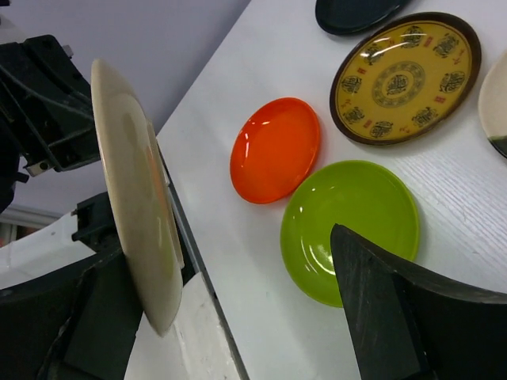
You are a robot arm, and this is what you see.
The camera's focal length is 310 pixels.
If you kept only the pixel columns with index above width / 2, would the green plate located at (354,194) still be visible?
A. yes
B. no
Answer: A
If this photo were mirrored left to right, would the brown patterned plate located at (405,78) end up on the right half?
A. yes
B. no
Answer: B
